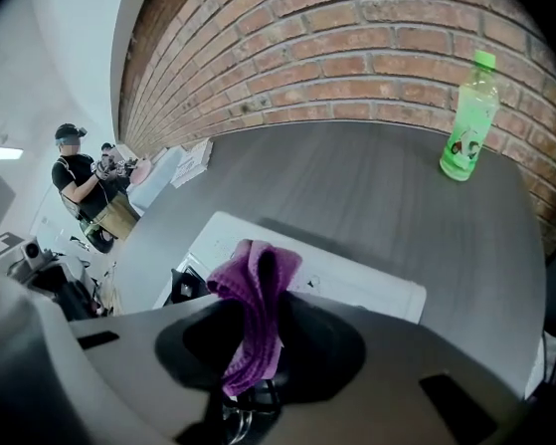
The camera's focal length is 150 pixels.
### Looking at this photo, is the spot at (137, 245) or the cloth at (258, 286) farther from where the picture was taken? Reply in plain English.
Probably the spot at (137, 245).

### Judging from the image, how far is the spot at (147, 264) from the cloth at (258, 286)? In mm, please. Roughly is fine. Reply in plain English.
That's roughly 467 mm.

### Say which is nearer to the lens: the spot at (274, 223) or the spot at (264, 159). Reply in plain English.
That would be the spot at (274, 223).

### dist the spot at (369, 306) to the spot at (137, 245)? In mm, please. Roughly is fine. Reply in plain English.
About 691 mm, straight-line.

